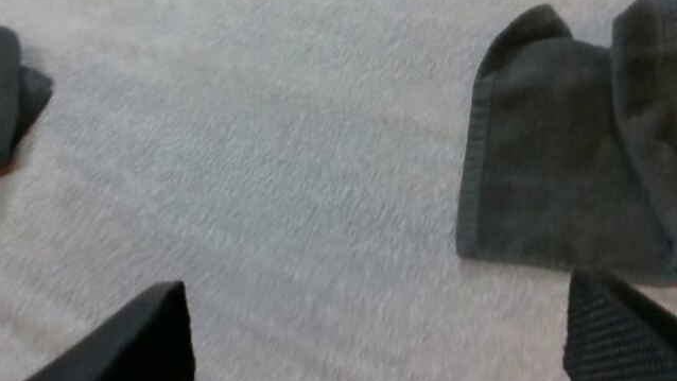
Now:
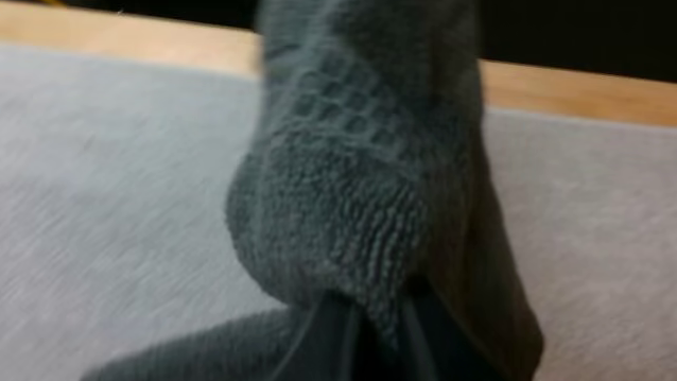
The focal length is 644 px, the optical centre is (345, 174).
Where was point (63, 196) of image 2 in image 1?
[251, 4]
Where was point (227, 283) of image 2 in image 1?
[368, 60]
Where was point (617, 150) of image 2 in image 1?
out of view
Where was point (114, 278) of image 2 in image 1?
[285, 55]
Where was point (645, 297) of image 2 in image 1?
out of view
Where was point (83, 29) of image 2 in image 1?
out of view
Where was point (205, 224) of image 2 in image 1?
[354, 22]
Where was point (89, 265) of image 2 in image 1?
[268, 47]
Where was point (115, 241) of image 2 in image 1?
[287, 32]
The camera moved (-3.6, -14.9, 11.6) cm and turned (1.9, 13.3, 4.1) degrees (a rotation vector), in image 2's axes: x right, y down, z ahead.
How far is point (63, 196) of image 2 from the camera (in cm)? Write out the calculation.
Same point in image 1: (251, 4)
Lens distortion: small
Without the rotation = (251, 4) rotated by (-1.9, -13.3, -4.1) degrees = (79, 29)
Disparity in y = 29 − 196 = -167 px
Pixels from centre = 29 − 174 = -145 px
Depth = (focal length × move down − pixels from centre × move ahead) ÷ disparity = (644 × (-14.9) − (-145) × 11.6) ÷ (-167) = (-9595.6 − (-1682)) ÷ (-167) = -7913.6 ÷ (-167) = 47.4 cm
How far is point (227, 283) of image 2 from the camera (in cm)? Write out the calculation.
Same point in image 1: (368, 60)
Lens distortion: small
Without the rotation = (368, 60) rotated by (-1.9, -13.3, -4.1) degrees = (210, 84)
Disparity in y = 84 − 283 = -199 px
Pixels from centre = 84 − 174 = -90 px
Depth = (focal length × move down − pixels from centre × move ahead) ÷ disparity = (644 × (-14.9) − (-90) × 11.6) ÷ (-199) = (-9595.6 − (-1044)) ÷ (-199) = -8551.6 ÷ (-199) = 43.0 cm
